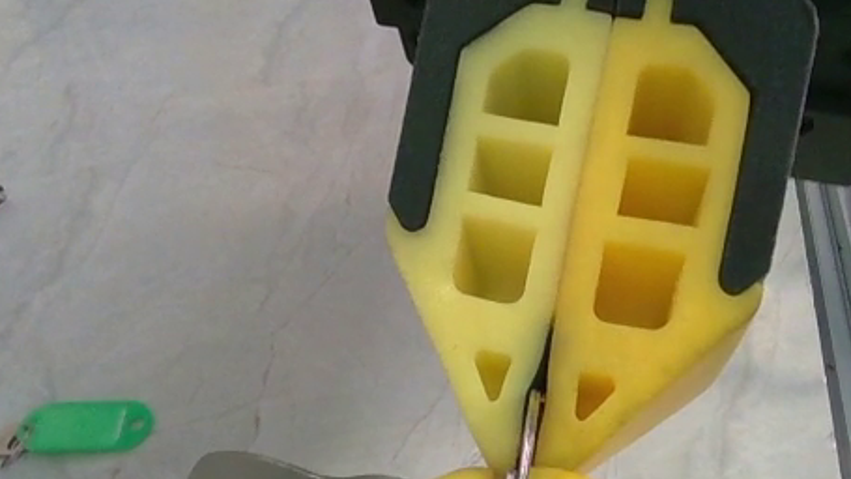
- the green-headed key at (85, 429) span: 5.1 centimeters
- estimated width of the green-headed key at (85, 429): 2.2 centimeters
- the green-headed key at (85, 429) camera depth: 28.8 centimeters
